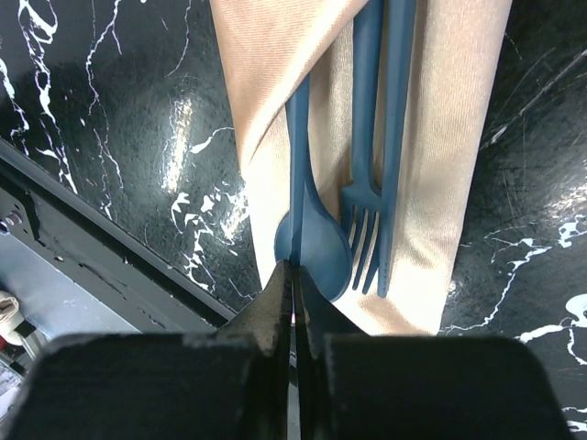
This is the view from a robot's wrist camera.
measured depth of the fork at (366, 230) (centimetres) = 14.4
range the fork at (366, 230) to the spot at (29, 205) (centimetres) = 32.5
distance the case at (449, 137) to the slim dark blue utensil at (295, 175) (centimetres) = 4.9
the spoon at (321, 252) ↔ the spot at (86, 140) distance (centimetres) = 17.7
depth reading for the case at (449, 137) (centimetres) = 10.6
